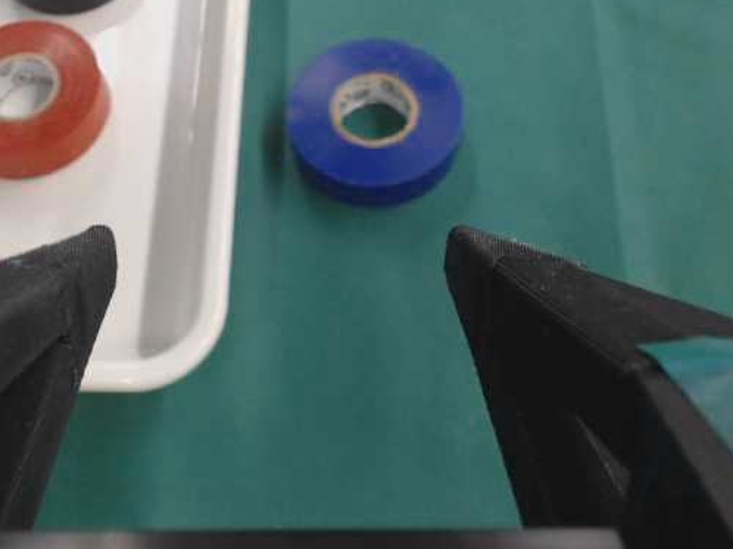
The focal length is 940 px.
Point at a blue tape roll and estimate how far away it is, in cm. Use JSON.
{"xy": [387, 171], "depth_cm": 38.6}
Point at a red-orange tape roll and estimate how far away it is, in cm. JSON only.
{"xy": [24, 97], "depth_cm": 43.4}
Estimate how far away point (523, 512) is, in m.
0.13
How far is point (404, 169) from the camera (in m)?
0.39
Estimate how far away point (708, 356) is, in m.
0.10
